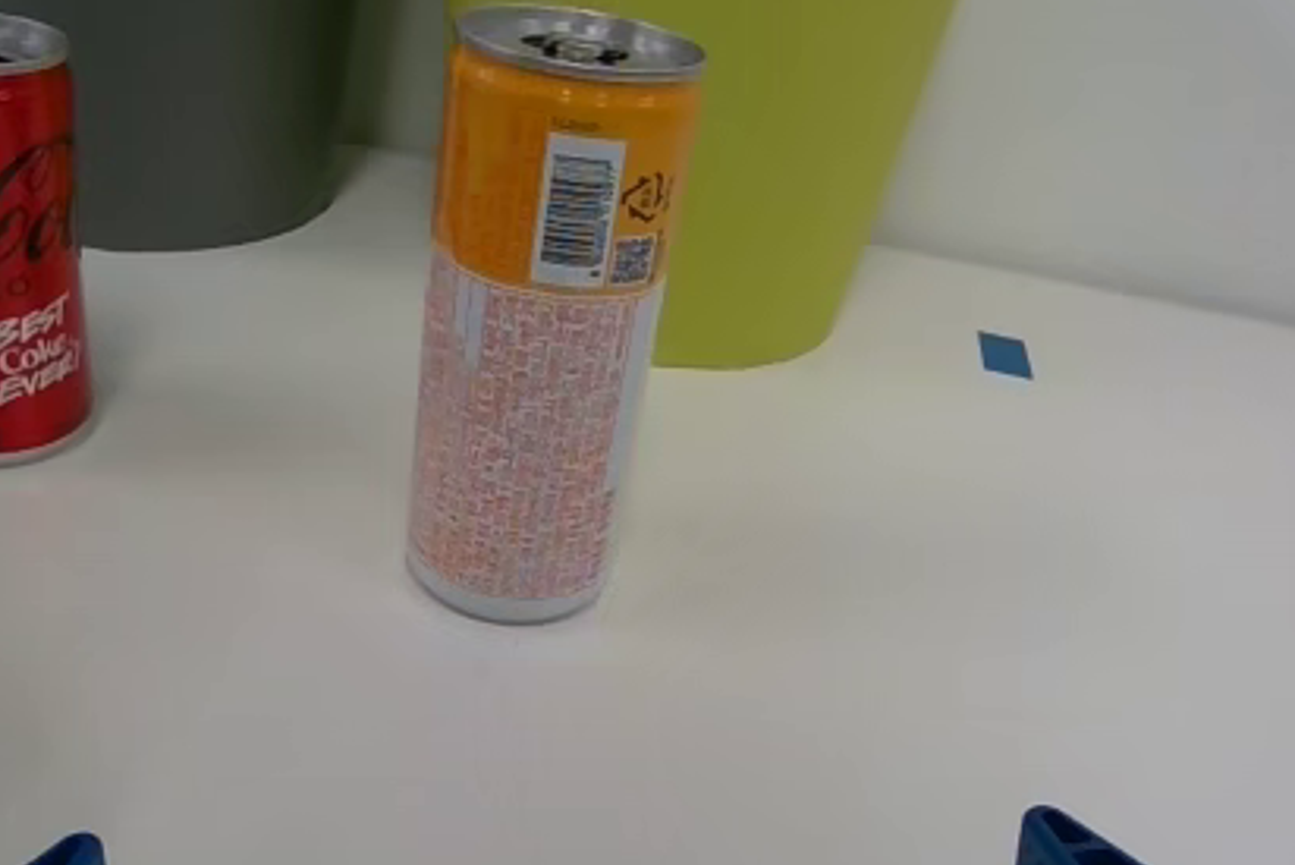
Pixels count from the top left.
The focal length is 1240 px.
how big is the orange can lengthwise
Give it in m. A rough figure will do. 0.14 m
Please work out how wide the orange can is. Give it in m. A rough figure will do. 0.05 m
How far into the scene is the orange can, counting from the camera (m)? A rough figure will do. 0.25 m
